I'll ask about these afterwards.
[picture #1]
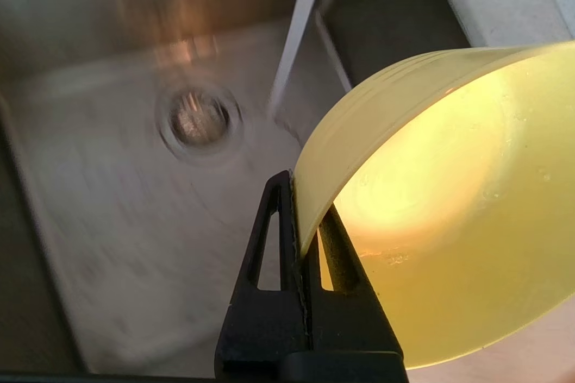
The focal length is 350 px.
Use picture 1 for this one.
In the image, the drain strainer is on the left.
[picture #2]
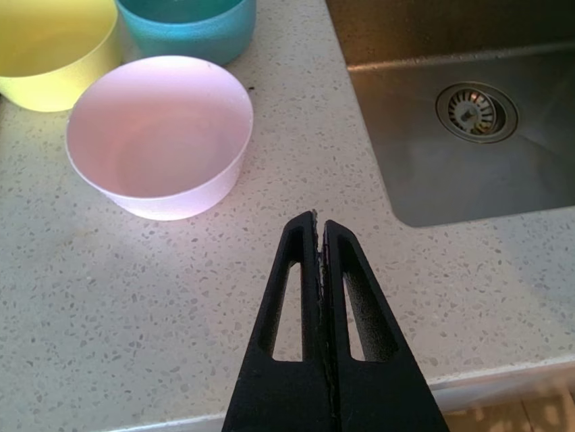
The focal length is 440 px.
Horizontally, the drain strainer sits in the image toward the right.
